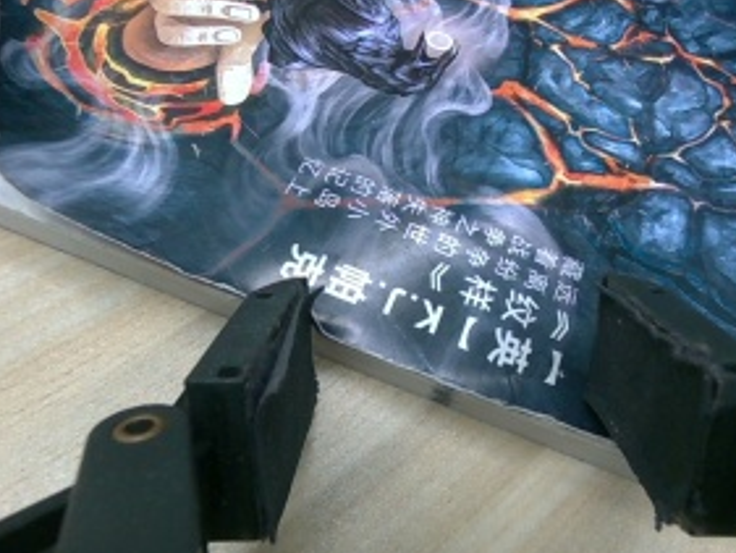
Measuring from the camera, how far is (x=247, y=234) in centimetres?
10.8

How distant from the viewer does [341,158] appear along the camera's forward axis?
0.413 feet

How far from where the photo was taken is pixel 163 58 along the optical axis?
136 millimetres

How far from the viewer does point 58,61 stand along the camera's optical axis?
0.132 meters

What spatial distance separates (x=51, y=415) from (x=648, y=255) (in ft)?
0.375

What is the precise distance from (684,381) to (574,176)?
71 mm

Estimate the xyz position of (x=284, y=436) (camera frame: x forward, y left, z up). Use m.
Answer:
(0.076, 0.011, -0.021)

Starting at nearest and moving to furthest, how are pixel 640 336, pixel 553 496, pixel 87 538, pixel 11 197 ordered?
1. pixel 87 538
2. pixel 640 336
3. pixel 553 496
4. pixel 11 197

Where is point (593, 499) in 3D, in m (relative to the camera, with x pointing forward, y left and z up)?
(0.102, -0.042, -0.041)

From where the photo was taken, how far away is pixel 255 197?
0.356ft

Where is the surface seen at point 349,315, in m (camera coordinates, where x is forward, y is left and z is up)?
(0.109, 0.003, -0.007)

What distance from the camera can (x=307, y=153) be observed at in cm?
12.5

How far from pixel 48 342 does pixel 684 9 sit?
184 millimetres

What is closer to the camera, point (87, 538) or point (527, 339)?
point (87, 538)

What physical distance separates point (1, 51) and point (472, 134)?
4.18 inches

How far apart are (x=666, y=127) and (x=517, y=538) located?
10.4 centimetres

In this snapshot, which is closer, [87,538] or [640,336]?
[87,538]

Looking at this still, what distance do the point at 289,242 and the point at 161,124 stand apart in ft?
0.125

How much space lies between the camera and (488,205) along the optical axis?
122 mm

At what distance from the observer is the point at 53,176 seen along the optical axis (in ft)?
0.388

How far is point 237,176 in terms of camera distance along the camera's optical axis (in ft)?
0.361

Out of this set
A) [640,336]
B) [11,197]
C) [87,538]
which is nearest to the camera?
[87,538]
